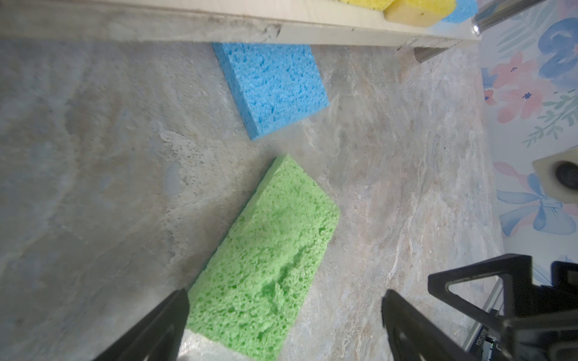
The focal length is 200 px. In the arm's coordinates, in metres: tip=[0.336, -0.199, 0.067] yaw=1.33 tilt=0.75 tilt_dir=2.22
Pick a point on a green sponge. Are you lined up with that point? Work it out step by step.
Green sponge: at (247, 294)
Spot straight below the gripper: (250, 277)
Gap right in the image ≈ -0.001 m
Gap up in the image ≈ -0.009 m
Image right, in the arm's axes = (cos(yaw), sin(yaw)) = (cos(1.33), sin(1.33)) = (0.238, 0.971)
Image up, in the arm's axes = (-sin(yaw), cos(yaw)) = (-0.971, 0.238)
Move = gap right · image right + gap up · image up = -0.001 · (0.238, 0.971) + (-0.009) · (-0.971, 0.238) = (0.009, -0.003) m
Goal = tip + move = (0.336, -0.199) + (0.009, -0.003) = (0.345, -0.202) m
Length of the move = √(0.009² + (-0.003)²) = 0.009 m
Lined up (within 0.02 m)? 0.009 < 0.02, so yes
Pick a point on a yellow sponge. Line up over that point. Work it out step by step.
Yellow sponge: at (418, 13)
Spot straight below the gripper: (250, 277)
Gap right in the image ≈ 0.100 m
Gap up in the image ≈ 0.168 m
Image right, in the arm's axes = (cos(yaw), sin(yaw)) = (cos(1.33), sin(1.33)) = (0.238, 0.971)
Image up, in the arm's axes = (-sin(yaw), cos(yaw)) = (-0.971, 0.238)
Move = gap right · image right + gap up · image up = 0.100 · (0.238, 0.971) + 0.168 · (-0.971, 0.238) = (-0.139, 0.137) m
Goal = tip + move = (0.336, -0.199) + (-0.139, 0.137) = (0.197, -0.062) m
Length of the move = √((-0.139)² + 0.137²) = 0.195 m
Lined up before the move (within 0.02 m)? 0.195 ≥ 0.02, so no
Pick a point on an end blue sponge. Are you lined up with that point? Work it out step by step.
End blue sponge: at (271, 73)
Spot straight below the gripper: (250, 277)
Gap right in the image ≈ 0.015 m
Gap up in the image ≈ 0.131 m
Image right, in the arm's axes = (cos(yaw), sin(yaw)) = (cos(1.33), sin(1.33)) = (0.238, 0.971)
Image up, in the arm's axes = (-sin(yaw), cos(yaw)) = (-0.971, 0.238)
Move = gap right · image right + gap up · image up = 0.015 · (0.238, 0.971) + 0.131 · (-0.971, 0.238) = (-0.124, 0.046) m
Goal = tip + move = (0.336, -0.199) + (-0.124, 0.046) = (0.212, -0.153) m
Length of the move = √((-0.124)² + 0.046²) = 0.132 m
Lined up (within 0.02 m)? 0.132 ≥ 0.02, so no
